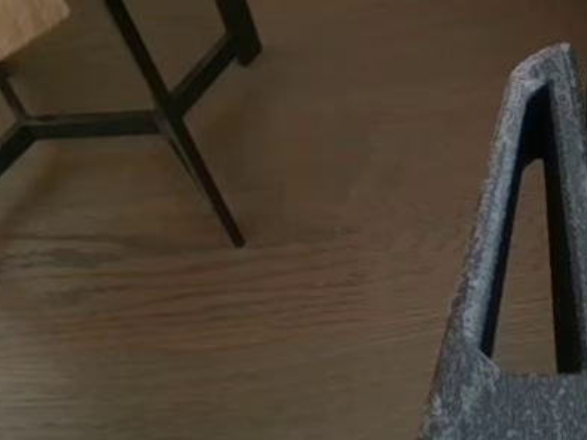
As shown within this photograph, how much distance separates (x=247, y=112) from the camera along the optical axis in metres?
0.969

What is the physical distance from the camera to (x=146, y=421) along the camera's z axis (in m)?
0.860

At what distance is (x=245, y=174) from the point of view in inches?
37.05

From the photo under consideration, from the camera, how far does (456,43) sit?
94.4 centimetres

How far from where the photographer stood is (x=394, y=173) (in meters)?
0.904

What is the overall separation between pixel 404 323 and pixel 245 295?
0.475 ft

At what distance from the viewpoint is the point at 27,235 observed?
0.966 metres

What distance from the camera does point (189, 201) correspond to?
943 mm

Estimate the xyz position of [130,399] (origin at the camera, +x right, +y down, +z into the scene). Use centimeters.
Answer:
(-12.8, 14.7, 87.2)

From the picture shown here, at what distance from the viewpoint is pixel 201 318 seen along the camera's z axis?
88.8 centimetres

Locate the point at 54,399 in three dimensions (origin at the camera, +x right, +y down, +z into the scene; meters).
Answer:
(-0.191, 0.147, 0.889)

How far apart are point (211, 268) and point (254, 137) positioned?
0.444 ft

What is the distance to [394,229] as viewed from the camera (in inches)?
34.65

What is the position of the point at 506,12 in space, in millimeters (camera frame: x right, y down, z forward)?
(214, -209, 945)
